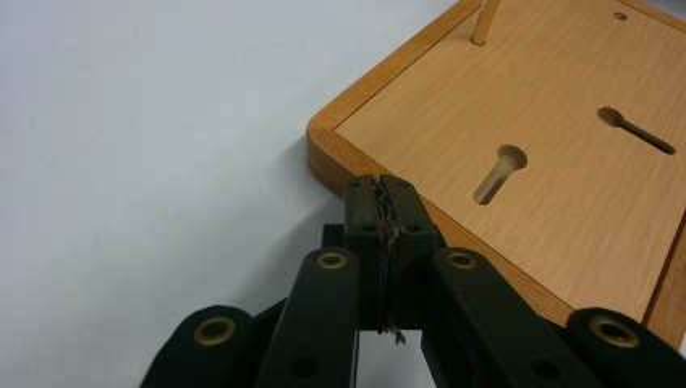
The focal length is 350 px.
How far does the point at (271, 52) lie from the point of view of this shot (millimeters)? 166 mm
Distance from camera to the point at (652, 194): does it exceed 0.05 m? yes
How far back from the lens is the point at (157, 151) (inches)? 5.3 in
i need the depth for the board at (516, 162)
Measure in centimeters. 12.1 cm
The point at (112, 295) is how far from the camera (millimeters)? 109 mm
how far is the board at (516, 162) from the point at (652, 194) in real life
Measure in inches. 1.8 in
